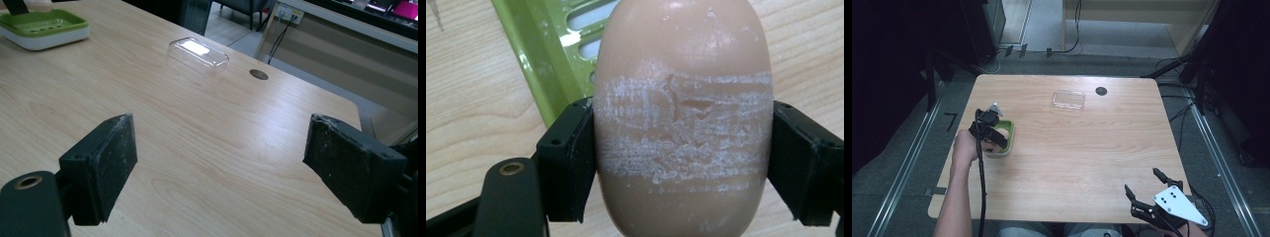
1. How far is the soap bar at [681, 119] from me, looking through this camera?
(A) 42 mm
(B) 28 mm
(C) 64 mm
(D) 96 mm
C
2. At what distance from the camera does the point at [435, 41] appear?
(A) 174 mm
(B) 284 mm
A
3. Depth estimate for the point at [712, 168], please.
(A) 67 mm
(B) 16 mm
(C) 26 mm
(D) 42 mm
A
